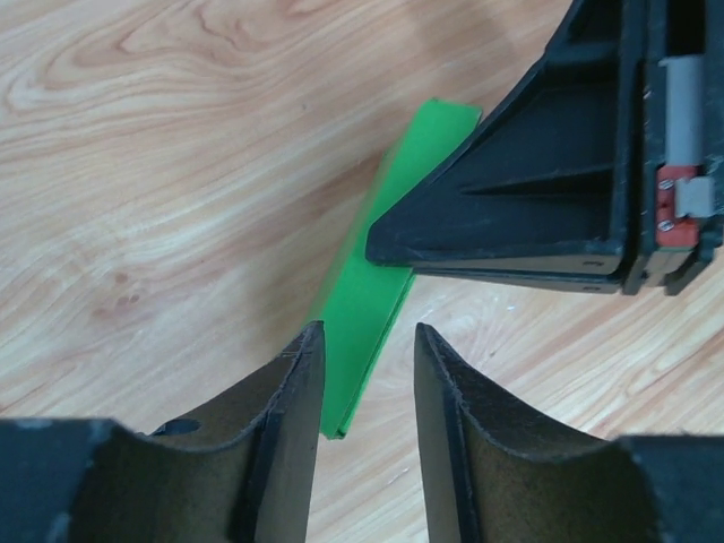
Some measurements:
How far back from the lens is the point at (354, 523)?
25.5 cm or so.
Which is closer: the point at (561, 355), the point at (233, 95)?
Pretty sure it's the point at (233, 95).
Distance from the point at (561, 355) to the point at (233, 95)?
They're about 23.0 cm apart.
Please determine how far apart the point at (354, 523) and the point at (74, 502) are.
approx 25.5 cm
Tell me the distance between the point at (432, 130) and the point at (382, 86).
Approximately 10.0 cm.
